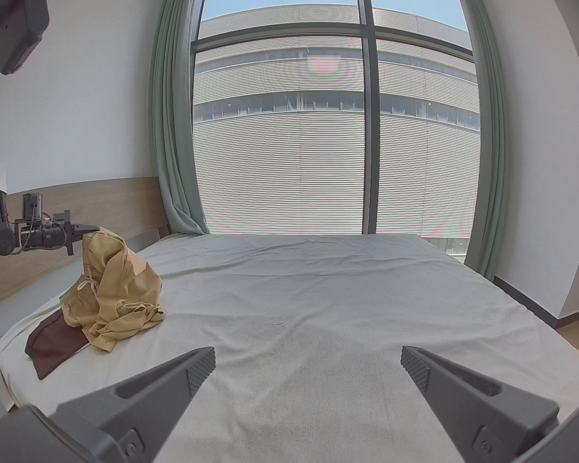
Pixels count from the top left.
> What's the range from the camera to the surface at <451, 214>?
1.331 m
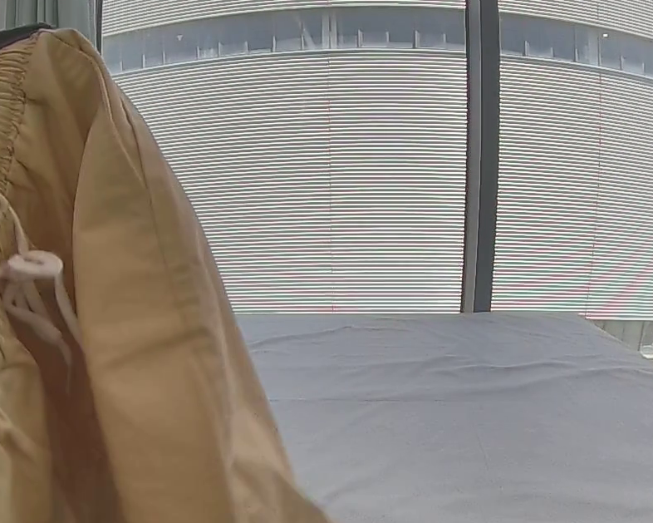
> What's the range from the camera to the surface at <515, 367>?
0.921 m
